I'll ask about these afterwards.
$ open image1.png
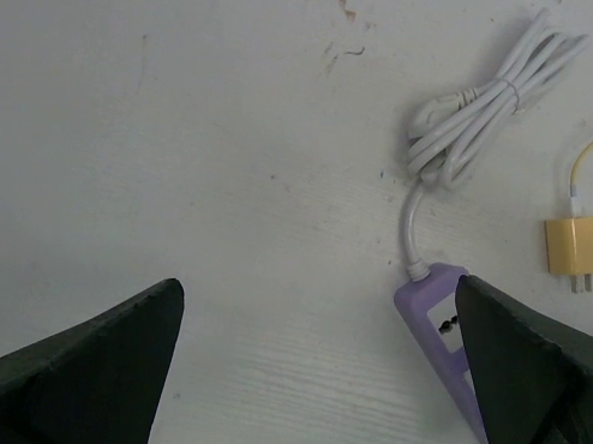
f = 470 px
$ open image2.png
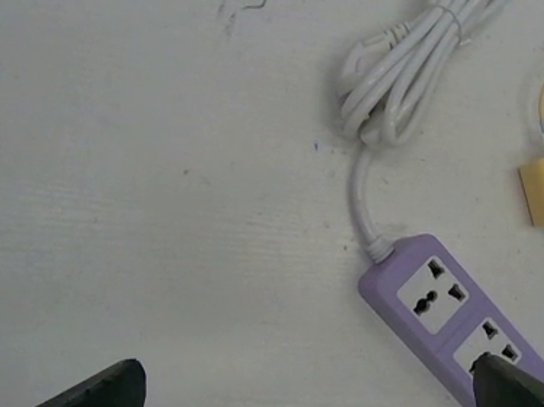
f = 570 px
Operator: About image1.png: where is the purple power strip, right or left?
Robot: Right.
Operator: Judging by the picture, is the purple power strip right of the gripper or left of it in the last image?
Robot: Right.
